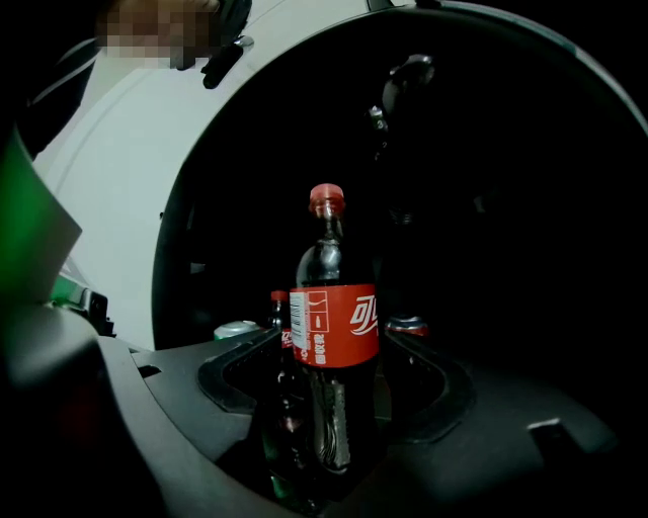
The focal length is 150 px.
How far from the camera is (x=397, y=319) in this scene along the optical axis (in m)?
0.176

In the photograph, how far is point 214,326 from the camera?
18.3 cm

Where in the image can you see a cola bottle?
[333,325]

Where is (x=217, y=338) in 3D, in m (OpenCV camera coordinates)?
(-0.135, 0.099, 0.152)

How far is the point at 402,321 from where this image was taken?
0.555 feet

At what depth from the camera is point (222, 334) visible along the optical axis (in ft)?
0.505

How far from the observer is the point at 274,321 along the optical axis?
0.237 meters

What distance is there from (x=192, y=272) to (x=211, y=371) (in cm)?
20.1

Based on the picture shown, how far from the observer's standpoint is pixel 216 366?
0.046 m

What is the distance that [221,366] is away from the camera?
4.6 cm

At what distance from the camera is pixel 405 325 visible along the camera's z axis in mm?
162

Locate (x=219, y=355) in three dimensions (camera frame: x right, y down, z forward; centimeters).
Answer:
(-4.6, 4.2, 5.1)
